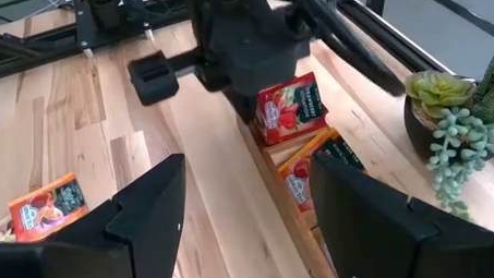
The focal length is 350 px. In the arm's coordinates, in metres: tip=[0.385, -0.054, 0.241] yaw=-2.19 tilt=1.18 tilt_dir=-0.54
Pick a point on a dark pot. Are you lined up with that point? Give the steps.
Dark pot: at (420, 135)
Going straight down, the gripper lands: below the picture
Error right in the picture ≈ 0.155 m
Error up in the picture ≈ 0.169 m
Picture right, in the arm's axes = (cos(yaw), sin(yaw)) = (cos(-2.19), sin(-2.19)) = (-0.580, -0.814)
Picture up, in the arm's axes = (-sin(yaw), cos(yaw)) = (0.814, -0.580)
Move = error right * picture right + error up * picture up = 0.155 * (-0.580, -0.814) + 0.169 * (0.814, -0.580) = (0.048, -0.224) m
New position = tip + move = (0.385, -0.054) + (0.048, -0.224) = (0.433, -0.278) m
Length of the move = sqrt(0.048^2 + (-0.224)^2) = 0.229 m
Lined up (within 0.02 m)? 0.229 >= 0.02, so no
